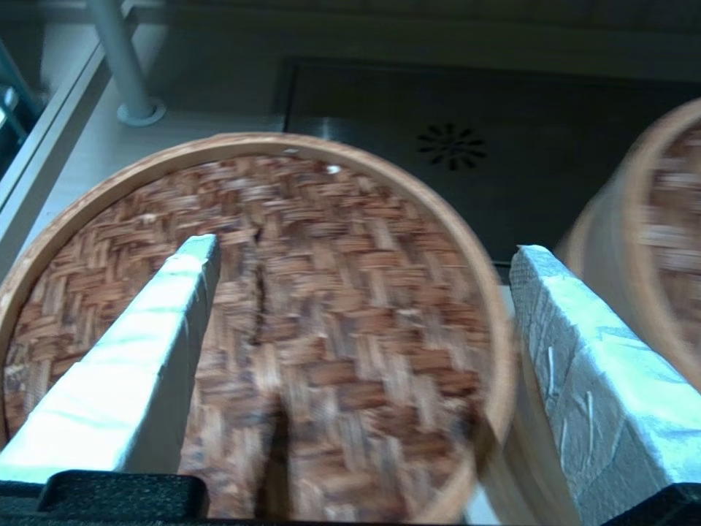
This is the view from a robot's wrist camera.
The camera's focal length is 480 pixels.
The range from the camera to point 507,215 is 49 cm.
Checking point 8,164 against point 331,28, the farther from the camera turns out to be point 331,28.
From where the picture was taken, point 491,134 is about 55 cm away.
